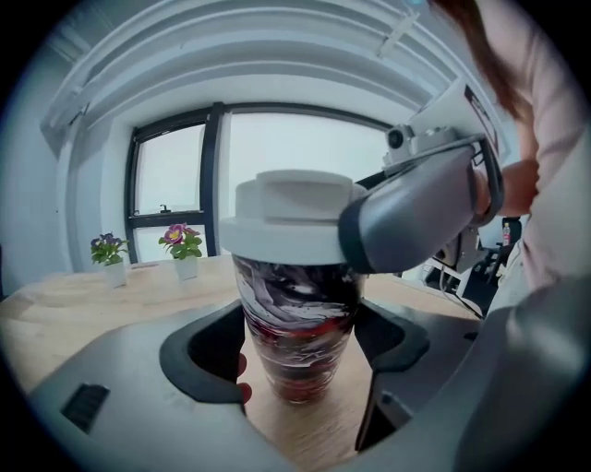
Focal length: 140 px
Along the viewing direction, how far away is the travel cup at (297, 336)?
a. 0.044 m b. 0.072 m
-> b. 0.072 m
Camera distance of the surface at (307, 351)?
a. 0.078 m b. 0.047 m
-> a. 0.078 m
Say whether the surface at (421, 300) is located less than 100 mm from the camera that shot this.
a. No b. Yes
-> a. No
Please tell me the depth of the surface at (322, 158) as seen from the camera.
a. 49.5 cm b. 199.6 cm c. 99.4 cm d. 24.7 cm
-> c. 99.4 cm
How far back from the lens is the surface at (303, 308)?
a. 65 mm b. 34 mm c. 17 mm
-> a. 65 mm
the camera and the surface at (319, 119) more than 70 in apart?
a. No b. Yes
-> a. No
